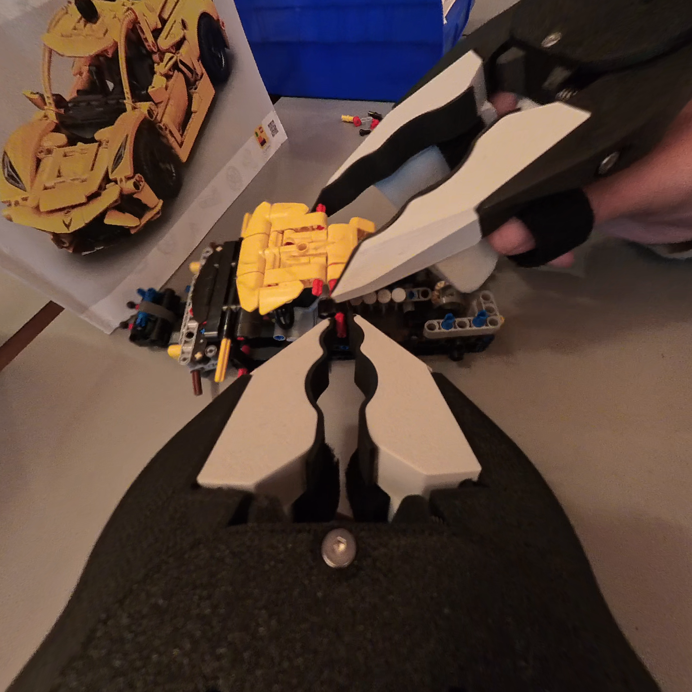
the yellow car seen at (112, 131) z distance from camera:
182 mm
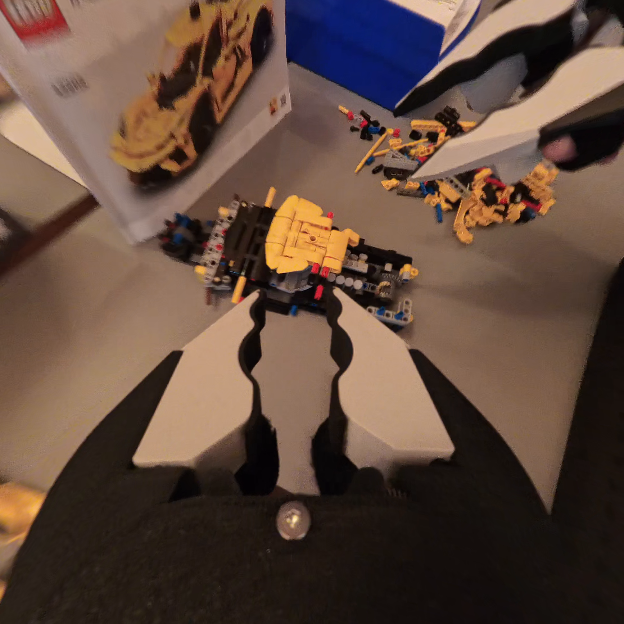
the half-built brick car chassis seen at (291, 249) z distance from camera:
226 mm
